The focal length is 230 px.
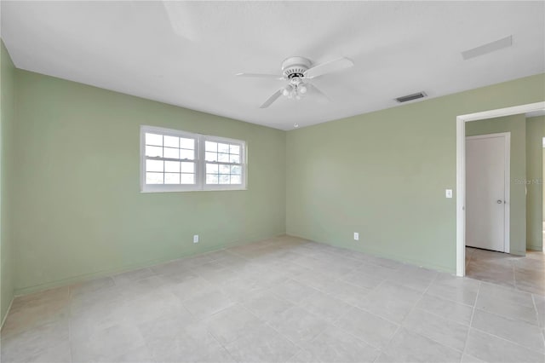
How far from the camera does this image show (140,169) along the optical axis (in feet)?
10.9

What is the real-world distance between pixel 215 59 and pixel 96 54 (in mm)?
1145

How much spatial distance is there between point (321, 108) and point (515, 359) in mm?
3418

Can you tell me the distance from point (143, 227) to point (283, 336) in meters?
2.54

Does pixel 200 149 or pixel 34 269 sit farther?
pixel 200 149

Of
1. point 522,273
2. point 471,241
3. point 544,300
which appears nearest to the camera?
point 544,300

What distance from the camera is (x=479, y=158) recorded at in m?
4.37

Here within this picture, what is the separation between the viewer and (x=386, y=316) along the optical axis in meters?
2.17

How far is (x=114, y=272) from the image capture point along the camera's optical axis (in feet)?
10.2

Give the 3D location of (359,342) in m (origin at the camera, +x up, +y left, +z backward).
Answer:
(-1.28, -0.69, -1.82)

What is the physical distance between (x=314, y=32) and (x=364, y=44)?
0.50m

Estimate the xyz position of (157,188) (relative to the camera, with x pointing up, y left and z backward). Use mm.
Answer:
(-111, 1760, -3537)

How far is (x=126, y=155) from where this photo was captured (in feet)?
10.6

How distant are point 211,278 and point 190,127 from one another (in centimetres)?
241

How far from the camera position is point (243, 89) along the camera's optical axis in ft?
9.82

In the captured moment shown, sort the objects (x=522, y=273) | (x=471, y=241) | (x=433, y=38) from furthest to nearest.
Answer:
(x=471, y=241) > (x=522, y=273) > (x=433, y=38)

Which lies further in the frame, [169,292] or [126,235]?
[126,235]

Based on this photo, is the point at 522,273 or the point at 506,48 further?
the point at 522,273

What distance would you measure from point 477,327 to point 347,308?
3.54 feet

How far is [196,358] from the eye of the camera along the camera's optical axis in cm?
167

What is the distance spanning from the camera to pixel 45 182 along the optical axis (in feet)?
8.76

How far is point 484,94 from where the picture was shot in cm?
294

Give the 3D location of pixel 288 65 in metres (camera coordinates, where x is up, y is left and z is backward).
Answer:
(1.12, -0.15, -2.22)
